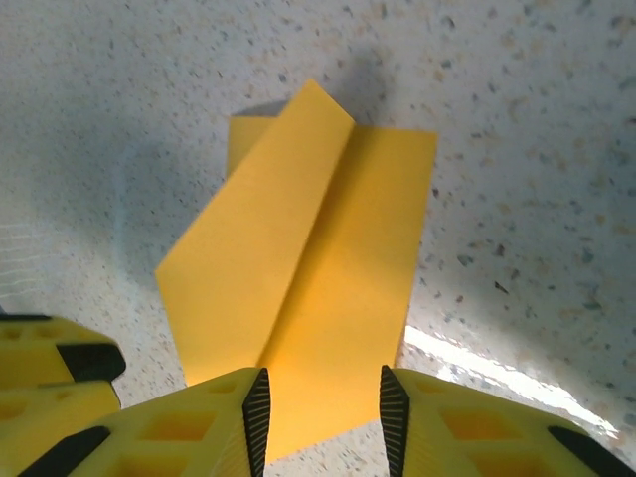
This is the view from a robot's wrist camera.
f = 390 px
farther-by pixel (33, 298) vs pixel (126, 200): 16.7 cm.
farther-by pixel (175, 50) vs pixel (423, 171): 7.2 cm.
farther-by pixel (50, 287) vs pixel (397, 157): 24.4 cm.
